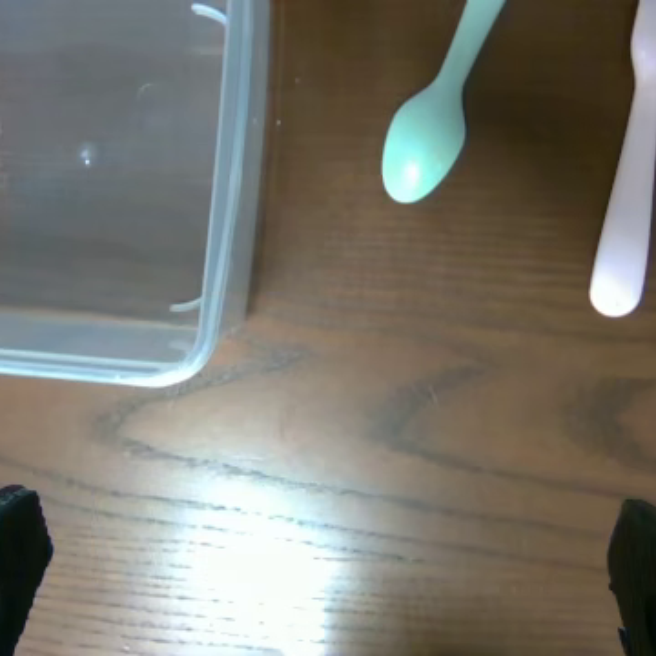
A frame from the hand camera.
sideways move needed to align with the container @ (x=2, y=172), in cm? 16 centimetres left.
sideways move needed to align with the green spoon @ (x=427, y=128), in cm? 5 centimetres right.
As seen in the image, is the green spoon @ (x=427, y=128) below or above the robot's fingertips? Above.
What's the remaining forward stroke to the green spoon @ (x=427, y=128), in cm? 20 centimetres.
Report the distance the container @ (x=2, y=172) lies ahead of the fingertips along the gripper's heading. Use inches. 9 inches.
